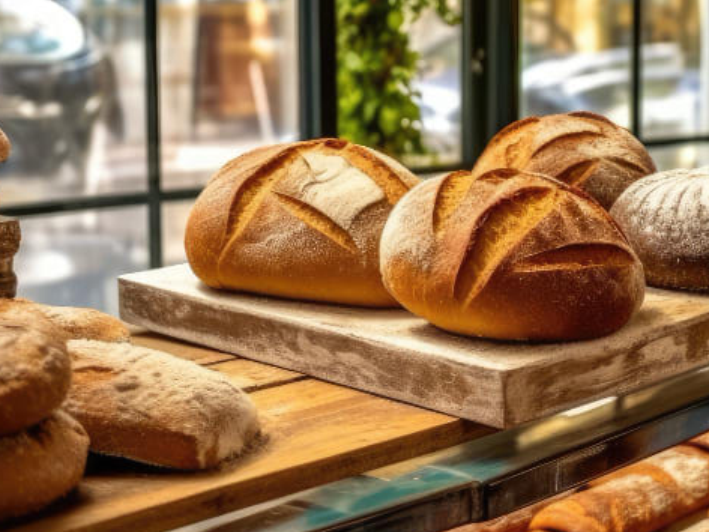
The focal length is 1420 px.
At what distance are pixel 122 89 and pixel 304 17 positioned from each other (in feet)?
1.29

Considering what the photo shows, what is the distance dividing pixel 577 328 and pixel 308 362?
10.1 inches

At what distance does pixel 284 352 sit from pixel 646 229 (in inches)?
15.7

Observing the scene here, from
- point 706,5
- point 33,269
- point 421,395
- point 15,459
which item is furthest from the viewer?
point 706,5

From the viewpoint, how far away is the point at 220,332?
141 cm

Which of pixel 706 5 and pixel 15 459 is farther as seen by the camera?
pixel 706 5

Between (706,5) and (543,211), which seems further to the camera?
(706,5)

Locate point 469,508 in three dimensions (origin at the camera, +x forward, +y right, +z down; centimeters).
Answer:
(105, 8, 18)

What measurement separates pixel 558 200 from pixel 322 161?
29 cm

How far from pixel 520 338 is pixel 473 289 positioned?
6 centimetres

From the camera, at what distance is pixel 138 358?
1.13 m

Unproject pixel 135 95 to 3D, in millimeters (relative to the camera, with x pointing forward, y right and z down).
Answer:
(2656, -401, -315)

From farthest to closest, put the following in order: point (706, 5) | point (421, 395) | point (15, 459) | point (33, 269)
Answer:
point (706, 5) → point (33, 269) → point (421, 395) → point (15, 459)

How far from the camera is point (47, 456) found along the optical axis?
0.96 meters

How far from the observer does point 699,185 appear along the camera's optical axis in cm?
147

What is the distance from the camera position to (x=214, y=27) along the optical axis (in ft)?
8.96

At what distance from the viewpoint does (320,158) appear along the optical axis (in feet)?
4.85

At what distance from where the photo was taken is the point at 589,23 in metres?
3.27

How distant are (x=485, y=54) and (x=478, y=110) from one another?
0.12m

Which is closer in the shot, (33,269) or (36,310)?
(36,310)

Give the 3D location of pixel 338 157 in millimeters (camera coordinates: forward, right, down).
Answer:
(1487, -16, -114)

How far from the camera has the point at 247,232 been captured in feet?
4.63

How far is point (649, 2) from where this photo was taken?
3386 millimetres
